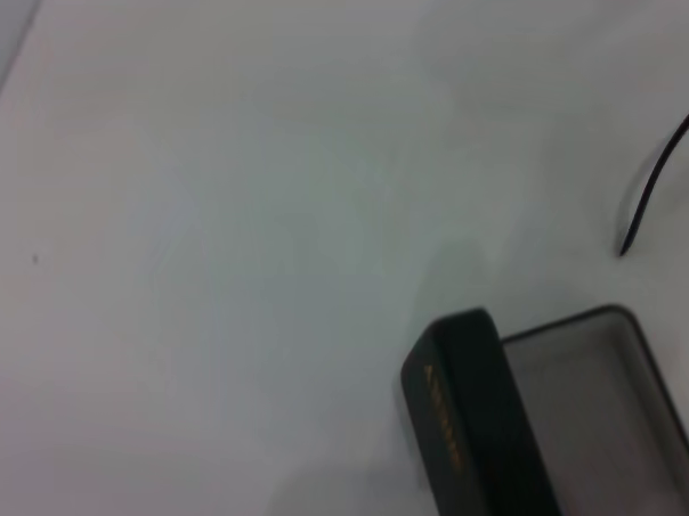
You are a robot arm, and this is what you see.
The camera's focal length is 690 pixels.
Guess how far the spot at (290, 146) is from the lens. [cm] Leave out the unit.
30.2
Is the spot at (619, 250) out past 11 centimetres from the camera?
yes
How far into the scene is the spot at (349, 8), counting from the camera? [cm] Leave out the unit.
31.1
